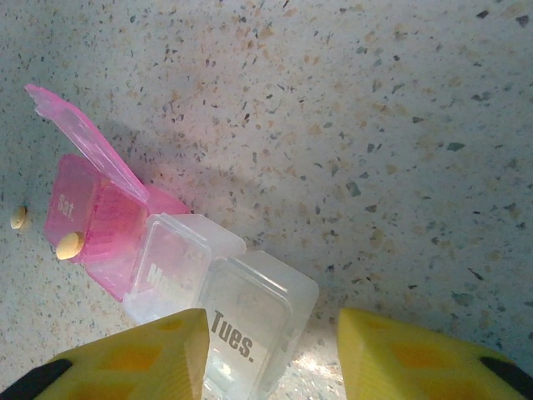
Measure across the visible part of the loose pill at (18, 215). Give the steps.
Real size ≈ 1.3 cm
Opposite edges: (18, 207), (18, 228)
Size in the image = 228 − 207 = 21 px
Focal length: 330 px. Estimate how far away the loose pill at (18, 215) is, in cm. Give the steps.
Depth = focal length × real size / size in the image = 330 × 1.3 / 21 = 20.4 cm
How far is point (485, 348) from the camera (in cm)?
6.6
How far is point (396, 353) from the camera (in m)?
0.068
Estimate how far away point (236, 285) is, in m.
0.089
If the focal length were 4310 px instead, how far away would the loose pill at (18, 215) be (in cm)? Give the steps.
Depth = focal length × real size / size in the image = 4310 × 1.3 / 21 = 266.8 cm
